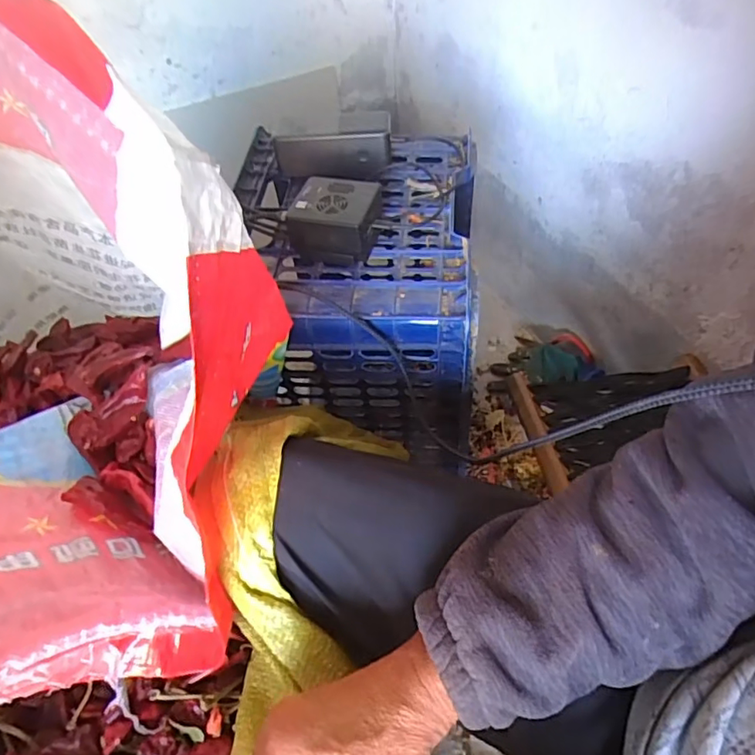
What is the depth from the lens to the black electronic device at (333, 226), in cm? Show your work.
Edge pixels: (285, 216), (379, 216)
Real size across the line of sight ≈ 9.3 cm
Size in the image = 379 - 285 = 94 px
Focal length ≈ 550 px
Distance = focal length × real size / size in the image = 550 × 9.3 / 94 = 54.4 cm
